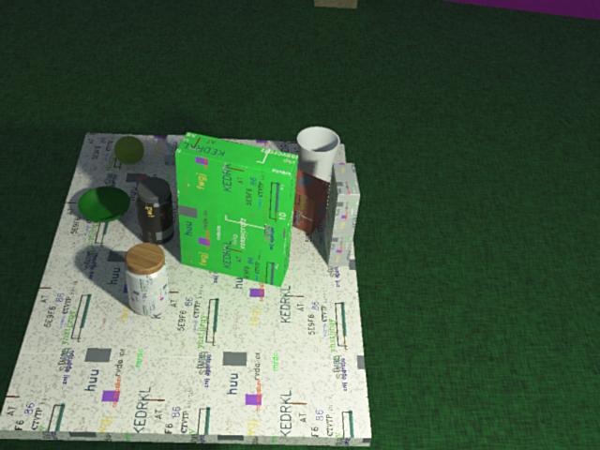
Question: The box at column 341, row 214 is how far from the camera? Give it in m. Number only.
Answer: 1.40

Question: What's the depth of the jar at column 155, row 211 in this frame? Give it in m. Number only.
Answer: 1.43

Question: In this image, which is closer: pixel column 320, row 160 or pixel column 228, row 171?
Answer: pixel column 228, row 171

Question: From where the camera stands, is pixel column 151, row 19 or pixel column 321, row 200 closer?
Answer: pixel column 321, row 200

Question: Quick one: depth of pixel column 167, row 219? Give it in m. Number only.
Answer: 1.46

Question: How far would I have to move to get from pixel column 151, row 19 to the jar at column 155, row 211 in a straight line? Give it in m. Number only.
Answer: 2.60

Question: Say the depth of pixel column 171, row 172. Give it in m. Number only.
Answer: 1.66

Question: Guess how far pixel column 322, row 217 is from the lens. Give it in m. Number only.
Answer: 1.58

